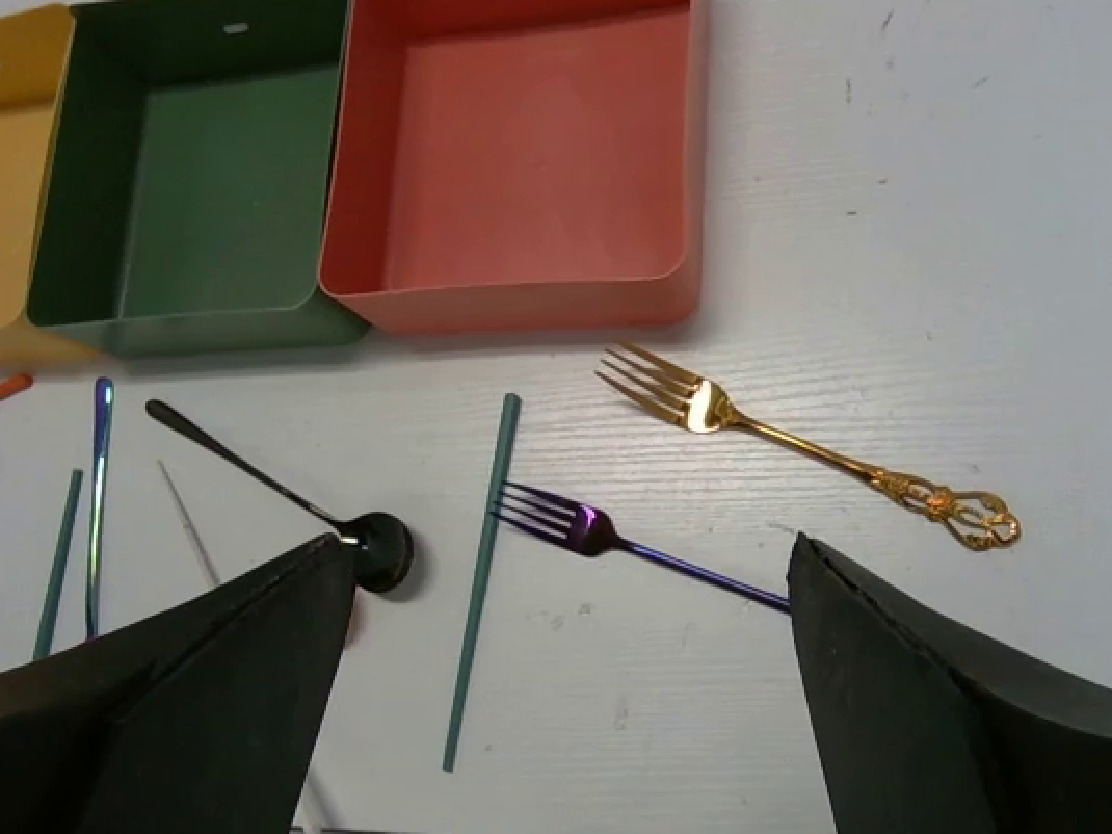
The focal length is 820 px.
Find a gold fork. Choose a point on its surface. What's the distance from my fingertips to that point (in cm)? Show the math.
Where the fingertips would meet: at (568, 554), depth ≈ 14.9 cm
Gold fork: at (674, 394), depth ≈ 40.4 cm
Ahead = object depth − fingertip depth = 40.4 − 14.9 = 25.5 cm
Right of the fingertips ≈ 4.1 cm
Down from the fingertips ≈ -5.1 cm
Total distance = √(ahead² + right² + down²) = √(25.5² + 4.1² + (-5.1)²) = 26.3 cm
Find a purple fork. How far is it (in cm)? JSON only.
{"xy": [572, 525], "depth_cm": 40.3}
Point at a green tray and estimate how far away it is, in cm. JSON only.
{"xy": [190, 175], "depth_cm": 50.7}
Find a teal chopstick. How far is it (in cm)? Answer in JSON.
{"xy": [512, 400], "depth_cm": 42.2}
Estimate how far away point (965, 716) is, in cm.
7.8
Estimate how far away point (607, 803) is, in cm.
37.5
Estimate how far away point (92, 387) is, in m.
0.494
